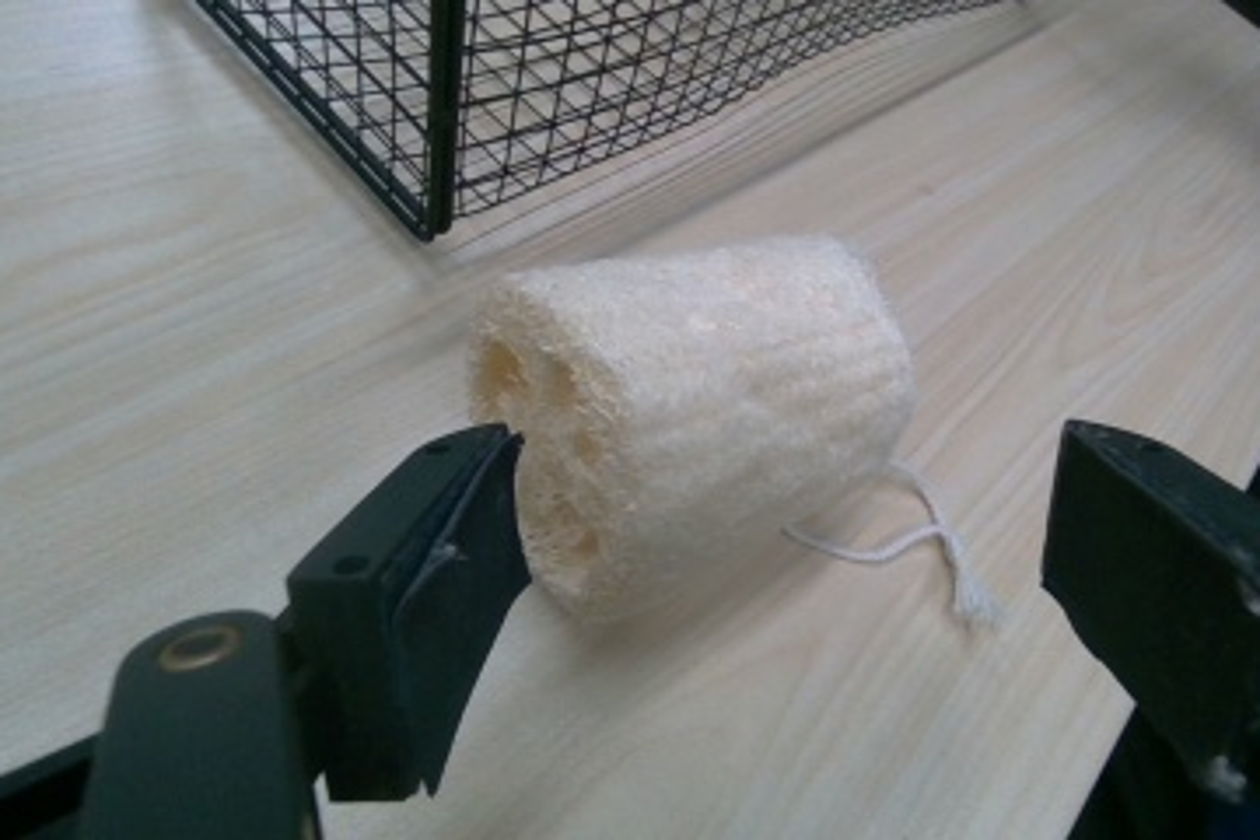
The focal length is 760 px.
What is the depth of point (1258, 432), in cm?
26.7
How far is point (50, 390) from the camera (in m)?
0.15
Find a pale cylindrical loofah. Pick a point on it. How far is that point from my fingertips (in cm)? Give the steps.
Where the fingertips would meet: at (776, 463), depth ≈ 11.2 cm
Pale cylindrical loofah: at (698, 376), depth ≈ 12.7 cm
Ahead = object depth − fingertip depth = 12.7 − 11.2 = 1.5 cm
Right of the fingertips ≈ -1.2 cm
Down from the fingertips ≈ -1.4 cm
Distance = √(ahead² + right² + down²) = √(1.5² + (-1.2)² + (-1.4)²) = 2.4 cm
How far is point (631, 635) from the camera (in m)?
0.16
